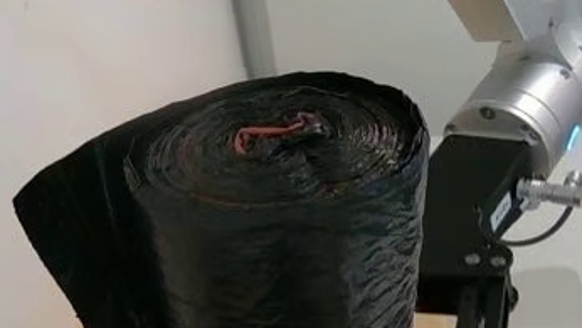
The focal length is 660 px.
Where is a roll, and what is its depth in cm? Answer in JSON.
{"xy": [281, 273], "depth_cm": 9.1}
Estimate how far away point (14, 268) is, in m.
0.42
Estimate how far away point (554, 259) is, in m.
0.62
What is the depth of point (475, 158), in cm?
30.8
